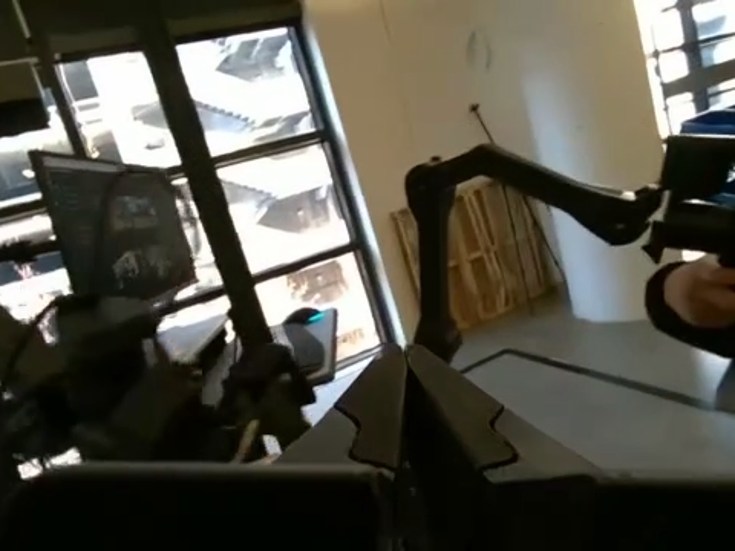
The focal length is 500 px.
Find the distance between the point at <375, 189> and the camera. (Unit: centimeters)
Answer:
351.4 cm
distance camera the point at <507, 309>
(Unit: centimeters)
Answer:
414.2 cm
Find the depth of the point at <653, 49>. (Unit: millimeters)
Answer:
3192 mm
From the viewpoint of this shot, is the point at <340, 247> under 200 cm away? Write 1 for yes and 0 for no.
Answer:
0
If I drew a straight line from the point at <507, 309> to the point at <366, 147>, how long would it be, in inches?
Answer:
70.5 in
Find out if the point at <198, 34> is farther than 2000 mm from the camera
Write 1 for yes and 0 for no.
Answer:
1
